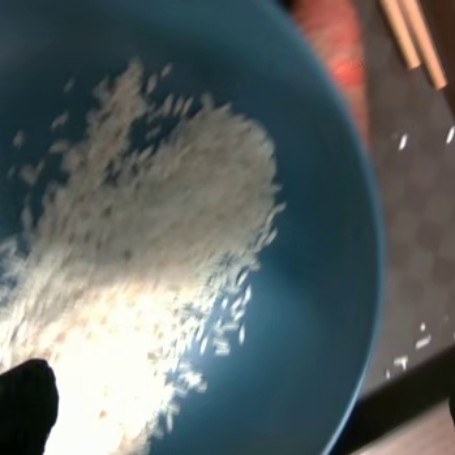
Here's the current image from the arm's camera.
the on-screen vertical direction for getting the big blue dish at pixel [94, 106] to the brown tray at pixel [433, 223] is down
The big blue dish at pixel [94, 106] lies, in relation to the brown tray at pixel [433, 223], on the left side of it in the image.
